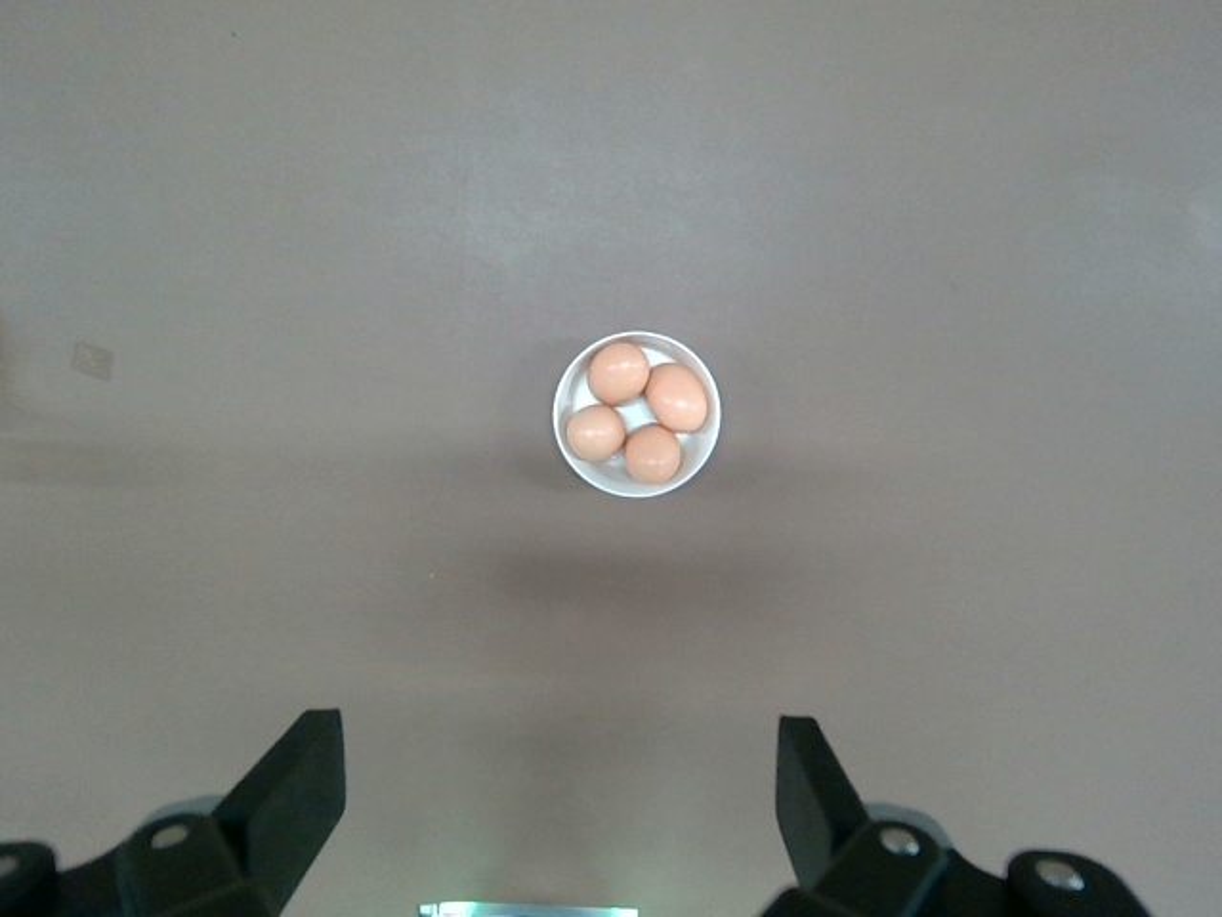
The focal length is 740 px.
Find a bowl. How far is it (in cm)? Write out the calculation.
Position in the image: (608, 476)
Opposite edges: (552, 414), (720, 414)
Span in pixels = 720 − 552 = 168 px
Actual span ≈ 12.6 cm
Distance = focal length × actual span / span in pixels = 740 × 12.6 / 168 = 55.5 cm
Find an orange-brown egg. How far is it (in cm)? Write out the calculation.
Position in the image: (652, 449)
Opposite edges: (653, 425), (653, 484)
Span in pixels = 484 − 425 = 59 px
Actual span ≈ 4.3 cm
Distance = focal length × actual span / span in pixels = 740 × 4.3 / 59 = 53.9 cm
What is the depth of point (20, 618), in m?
0.605
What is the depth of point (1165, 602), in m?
0.628
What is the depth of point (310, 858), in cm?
13.2
